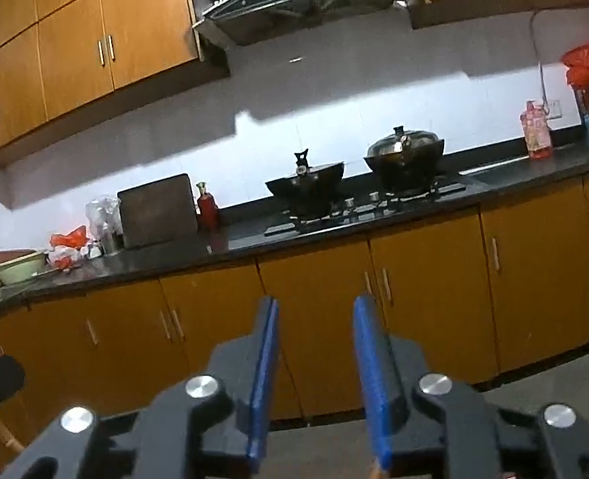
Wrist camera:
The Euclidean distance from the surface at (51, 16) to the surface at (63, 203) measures 1.04 metres.
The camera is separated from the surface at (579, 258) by 1.22 metres.
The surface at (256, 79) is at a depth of 1.82 metres.
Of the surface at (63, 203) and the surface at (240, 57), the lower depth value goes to the surface at (240, 57).
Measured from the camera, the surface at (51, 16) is 1.52 metres away.
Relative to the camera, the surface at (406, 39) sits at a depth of 1.68 metres.
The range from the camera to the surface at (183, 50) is 1.48 metres.
